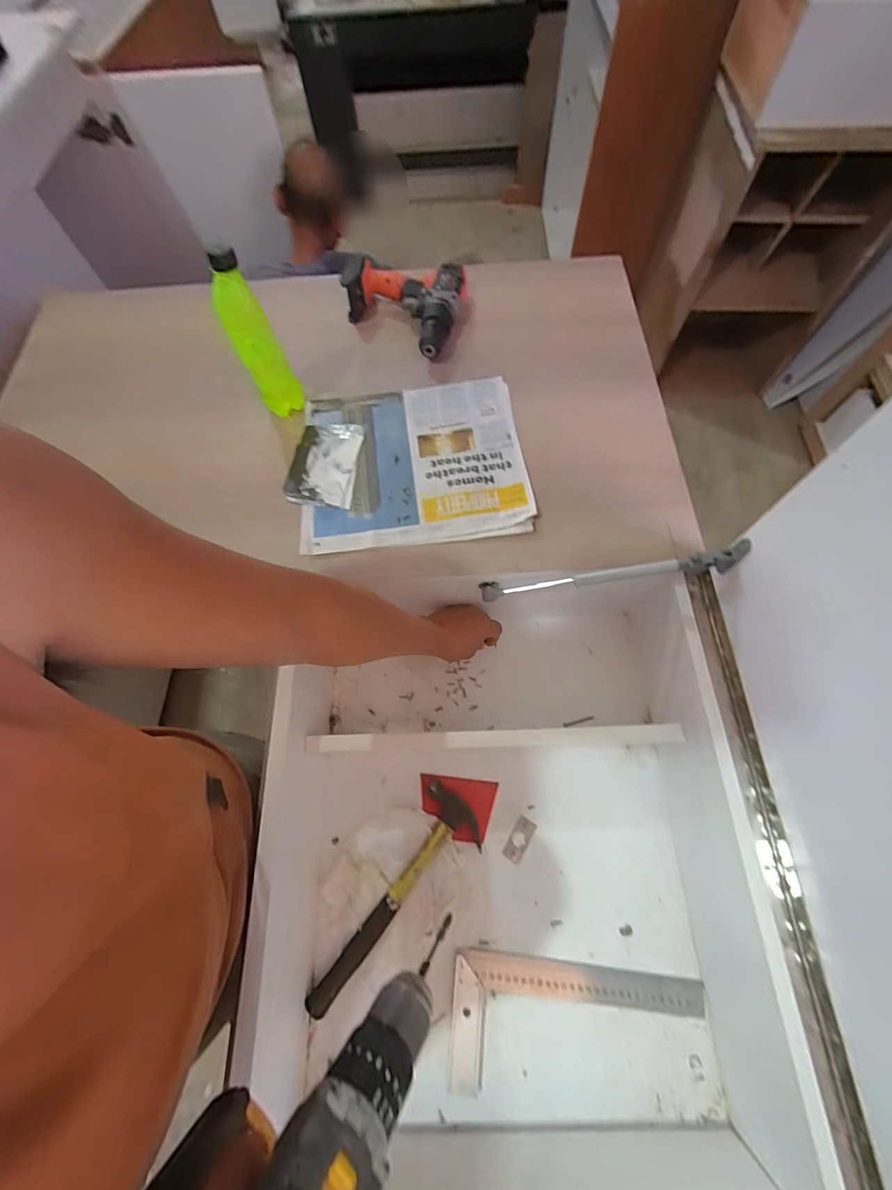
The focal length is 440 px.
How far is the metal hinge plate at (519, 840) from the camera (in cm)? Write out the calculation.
Edge pixels: (530, 818), (509, 861)
Actual size ≈ 6.5 cm
Apparent size = √((530 - 509)² + (861 - 818)²) = 48 px
Depth = focal length · actual size / apparent size = 440 · 6.5 / 48 = 59.6 cm
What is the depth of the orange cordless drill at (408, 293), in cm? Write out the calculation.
Edge pixels: (339, 280), (466, 280)
Actual size ≈ 20.8 cm
Apparent size = 466 - 339 = 127 px
Depth = focal length · actual size / apparent size = 440 · 20.8 / 127 = 72.1 cm
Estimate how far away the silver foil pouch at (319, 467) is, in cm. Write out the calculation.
Edge pixels: (331, 424), (316, 505)
Actual size ≈ 12.1 cm
Apparent size = √((331 - 316)² + (505 - 424)²) = 82 px
Depth = focal length · actual size / apparent size = 440 · 12.1 / 82 = 64.9 cm
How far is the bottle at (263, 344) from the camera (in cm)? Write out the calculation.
Edge pixels: (208, 252), (292, 417)
Actual size ≈ 24.6 cm
Apparent size = √((292 - 208)² + (417 - 252)²) = 185 px
Depth = focal length · actual size / apparent size = 440 · 24.6 / 185 = 58.5 cm
